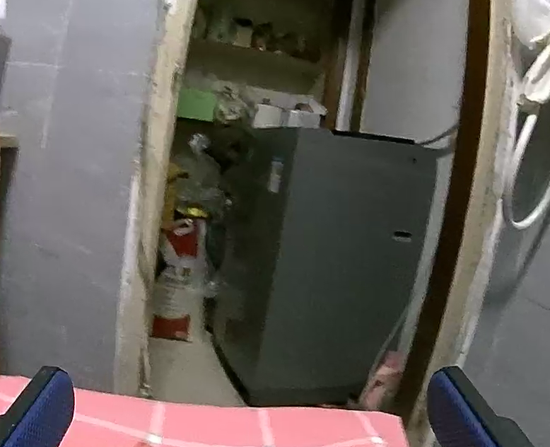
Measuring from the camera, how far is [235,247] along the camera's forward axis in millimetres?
1502

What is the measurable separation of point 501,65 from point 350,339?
2.879ft

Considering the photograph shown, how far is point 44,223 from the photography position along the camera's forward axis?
63.8 cm

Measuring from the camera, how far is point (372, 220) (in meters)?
1.229

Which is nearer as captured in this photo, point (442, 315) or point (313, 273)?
point (442, 315)

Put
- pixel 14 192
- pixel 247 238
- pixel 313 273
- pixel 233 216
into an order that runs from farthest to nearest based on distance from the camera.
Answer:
1. pixel 233 216
2. pixel 247 238
3. pixel 313 273
4. pixel 14 192

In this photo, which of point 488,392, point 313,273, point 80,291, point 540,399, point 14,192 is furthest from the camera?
point 313,273

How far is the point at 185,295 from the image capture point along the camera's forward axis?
1.639 meters

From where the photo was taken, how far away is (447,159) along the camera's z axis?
126.0 centimetres

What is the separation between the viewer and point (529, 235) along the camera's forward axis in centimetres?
89.3

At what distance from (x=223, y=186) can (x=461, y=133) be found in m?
0.953

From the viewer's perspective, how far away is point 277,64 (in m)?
1.991

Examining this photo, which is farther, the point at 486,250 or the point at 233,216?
the point at 233,216

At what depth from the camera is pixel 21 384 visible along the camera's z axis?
352mm

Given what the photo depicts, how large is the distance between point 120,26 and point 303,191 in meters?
0.650

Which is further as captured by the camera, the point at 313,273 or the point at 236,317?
the point at 236,317

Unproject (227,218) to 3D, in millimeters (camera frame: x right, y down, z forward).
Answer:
(-174, -20, 1607)

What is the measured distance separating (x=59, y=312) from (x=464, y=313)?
85.3 cm

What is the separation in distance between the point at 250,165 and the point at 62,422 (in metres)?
1.351

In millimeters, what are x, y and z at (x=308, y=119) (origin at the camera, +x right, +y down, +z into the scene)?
(160, -485, 1994)

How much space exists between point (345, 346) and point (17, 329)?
932 millimetres

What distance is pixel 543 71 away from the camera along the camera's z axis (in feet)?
2.372

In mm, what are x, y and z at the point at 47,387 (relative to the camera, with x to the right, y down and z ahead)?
(-56, 40, 90)
